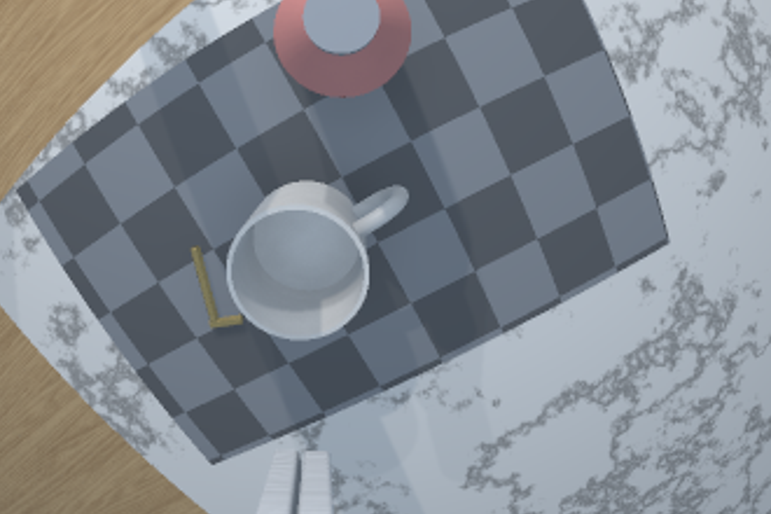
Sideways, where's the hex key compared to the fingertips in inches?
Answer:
left by 4
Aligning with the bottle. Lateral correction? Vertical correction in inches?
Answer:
right by 0, up by 4
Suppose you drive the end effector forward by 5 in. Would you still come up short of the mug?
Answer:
Yes.
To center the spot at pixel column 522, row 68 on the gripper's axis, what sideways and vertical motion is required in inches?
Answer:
right by 5, up by 4
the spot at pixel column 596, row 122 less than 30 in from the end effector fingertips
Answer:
Yes.
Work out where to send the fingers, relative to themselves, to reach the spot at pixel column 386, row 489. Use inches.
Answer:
right by 2, down by 10, forward by 10
